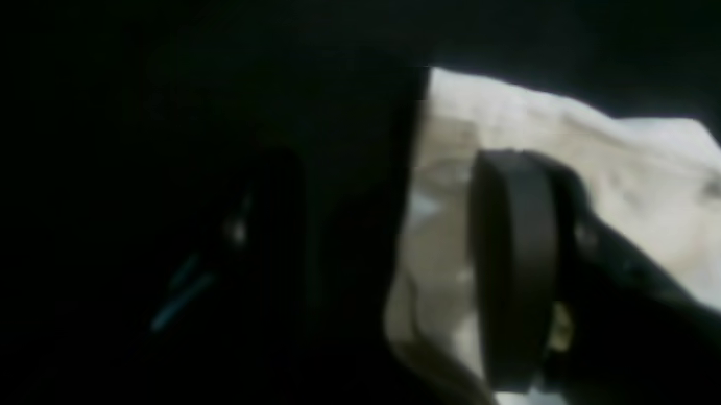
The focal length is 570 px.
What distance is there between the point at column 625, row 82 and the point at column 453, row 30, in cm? approx. 4.5 cm
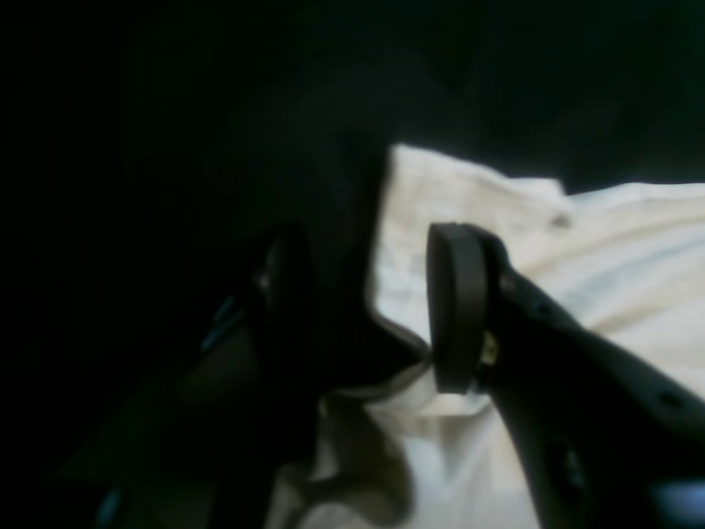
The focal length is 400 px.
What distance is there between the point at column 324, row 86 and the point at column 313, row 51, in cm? approx. 1.3 cm
